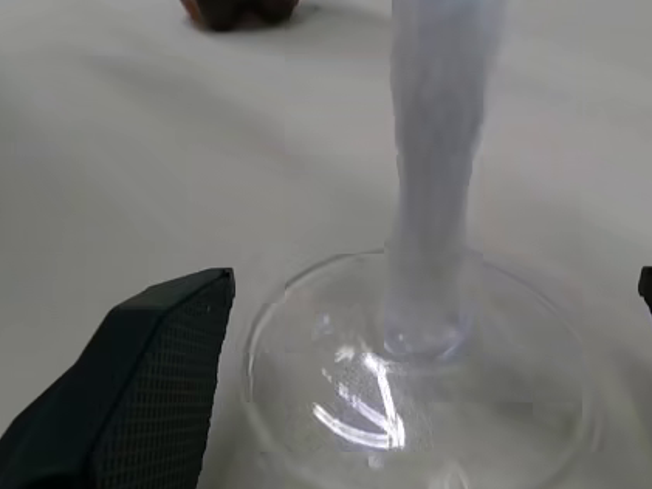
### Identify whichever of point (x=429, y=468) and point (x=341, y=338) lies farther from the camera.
point (x=341, y=338)

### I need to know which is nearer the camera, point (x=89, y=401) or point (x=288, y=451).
point (x=89, y=401)

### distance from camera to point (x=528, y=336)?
roughly 12.7cm

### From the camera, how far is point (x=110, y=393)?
roughly 6.3cm

